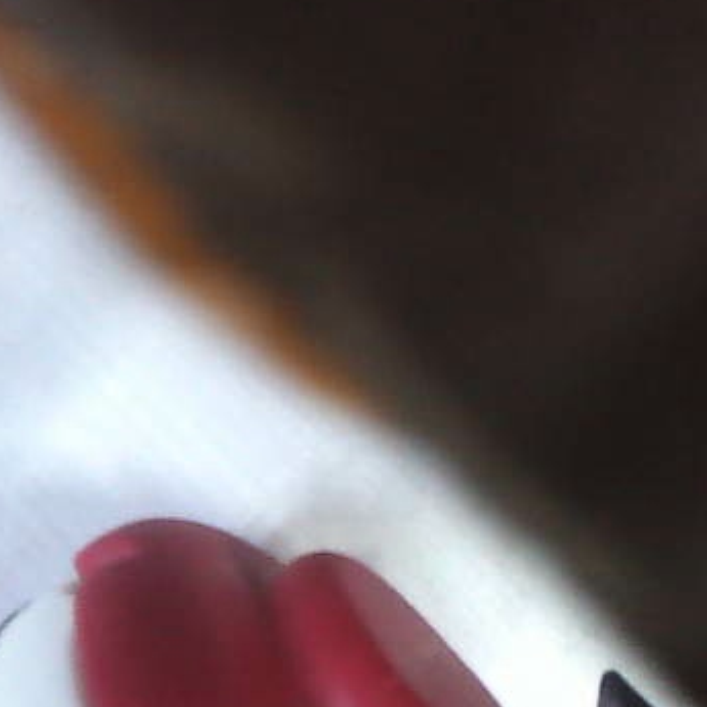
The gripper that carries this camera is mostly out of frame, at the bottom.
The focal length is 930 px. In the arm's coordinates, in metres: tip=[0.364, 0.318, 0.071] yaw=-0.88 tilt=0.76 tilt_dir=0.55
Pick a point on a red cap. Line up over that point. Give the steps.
Red cap: at (277, 687)
Spot straight below the gripper: (240, 689)
Gap right in the picture ≈ 0.003 m
Gap up in the picture ≈ 0.001 m
Picture right, in the arm's axes = (cos(yaw), sin(yaw)) = (cos(-0.88), sin(-0.88)) = (0.637, -0.771)
Picture up, in the arm's axes = (-sin(yaw), cos(yaw)) = (0.771, 0.637)
Move = gap right × picture right + gap up × picture up = 0.003 × (0.637, -0.771) + 0.001 × (0.771, 0.637) = (0.003, -0.002) m
Target = tip + move = (0.364, 0.318) + (0.003, -0.002) = (0.367, 0.316) m
Length of the move = √(0.003² + (-0.002)²) = 0.004 m
Lined up before the move (within 0.02 m)? 0.004 < 0.02, so yes
